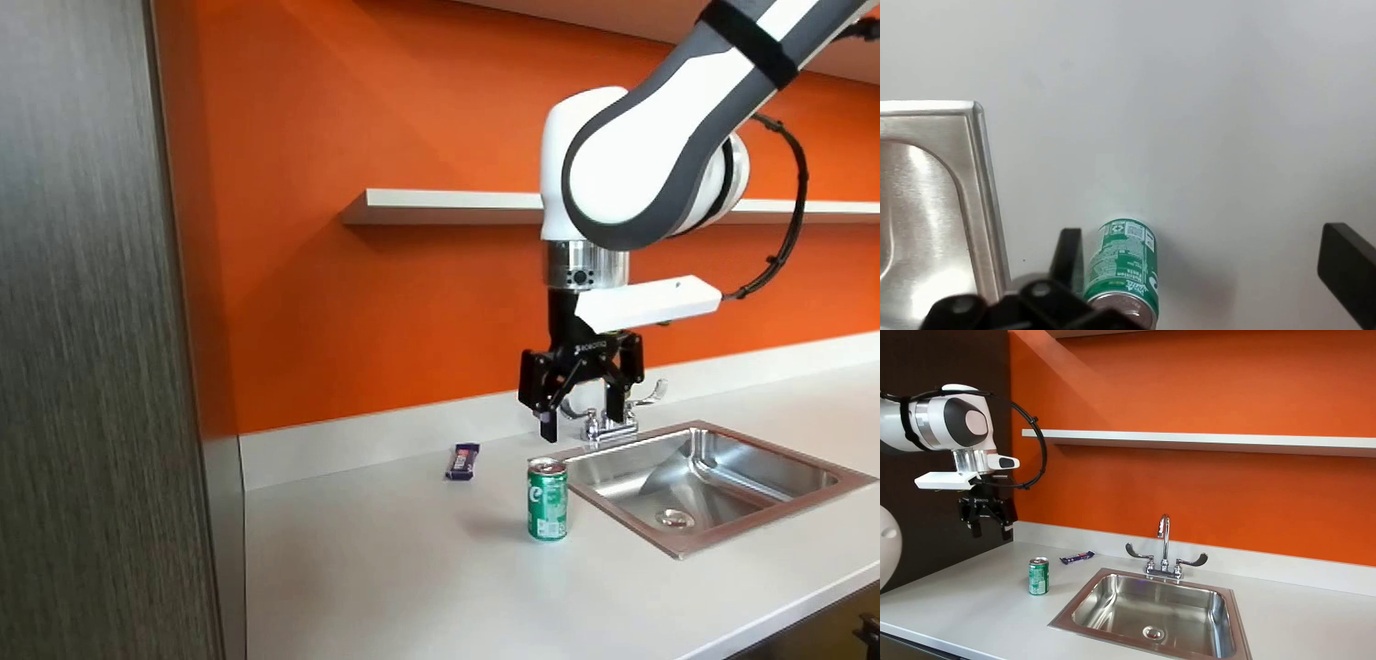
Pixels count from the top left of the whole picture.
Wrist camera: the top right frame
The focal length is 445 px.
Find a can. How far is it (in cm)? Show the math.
Location: (1123, 260)
Edges: (1091, 259), (1158, 279)
Size in pixels = √((1158 − 1091)² + (279 − 259)²) = 70 px
Real size ≈ 5.4 cm
Depth = focal length × real size ÷ size in pixels = 445 × 5.4 ÷ 70 = 34.3 cm
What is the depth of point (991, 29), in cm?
32.9
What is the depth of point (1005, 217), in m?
0.400
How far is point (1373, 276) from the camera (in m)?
0.128
